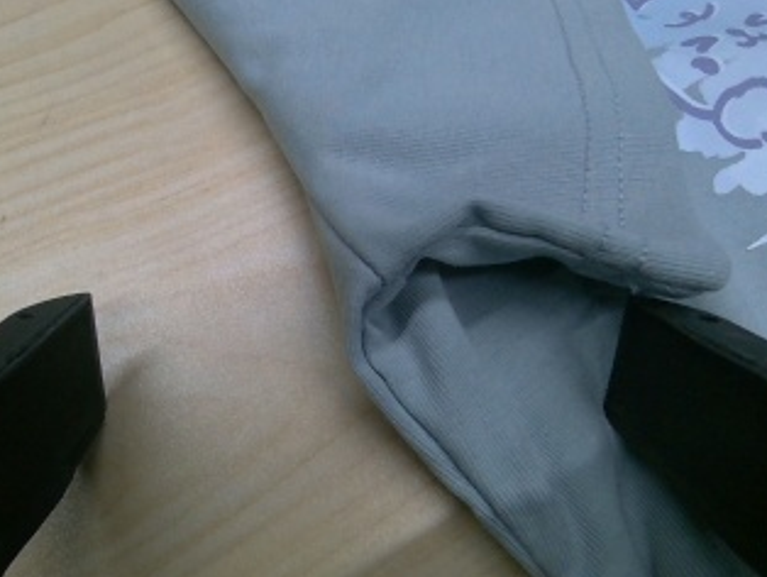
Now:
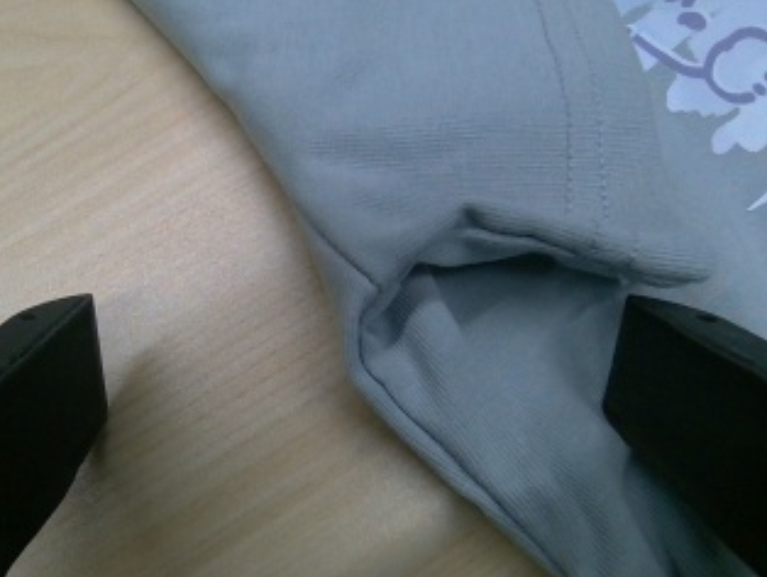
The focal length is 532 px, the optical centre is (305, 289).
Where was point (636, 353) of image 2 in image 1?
on the gripper
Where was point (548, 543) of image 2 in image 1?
moved
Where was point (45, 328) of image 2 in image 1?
on the gripper
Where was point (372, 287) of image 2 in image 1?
moved
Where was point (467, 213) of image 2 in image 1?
moved
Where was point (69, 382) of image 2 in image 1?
on the gripper
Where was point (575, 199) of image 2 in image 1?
moved
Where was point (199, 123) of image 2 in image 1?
[410, 517]
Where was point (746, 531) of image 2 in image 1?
on the gripper
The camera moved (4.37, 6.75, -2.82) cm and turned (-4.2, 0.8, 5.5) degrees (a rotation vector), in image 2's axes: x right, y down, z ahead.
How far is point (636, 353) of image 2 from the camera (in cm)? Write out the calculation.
In image 1: it moves with the camera, so can't triangulate
Depth ≈ 8.0 cm
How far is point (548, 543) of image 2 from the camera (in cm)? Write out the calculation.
In image 1: it moved, so can't triangulate
Depth ≈ 7.9 cm
